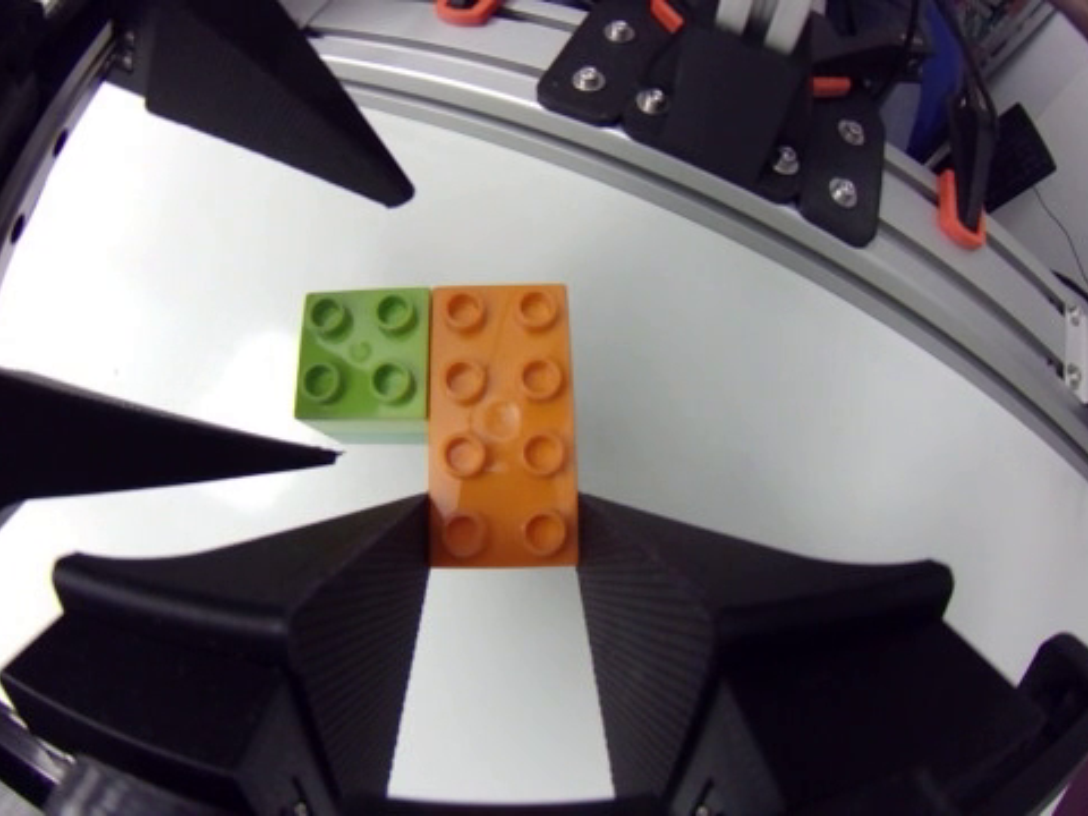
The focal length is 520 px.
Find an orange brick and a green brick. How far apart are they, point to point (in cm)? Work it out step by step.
Orange brick: at (502, 381), depth ≈ 11.5 cm
Green brick: at (366, 327), depth ≈ 12.0 cm
Offset across the image ≈ 3.5 cm
Depth offset = 12.0 - 11.5 = 0.5 cm
Straight-line distance = √(offset across the image² + depth offset²) = √(3.5² + 0.5²) = 3.5 cm
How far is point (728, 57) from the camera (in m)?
0.142
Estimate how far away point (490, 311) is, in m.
0.119
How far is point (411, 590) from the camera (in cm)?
8.8
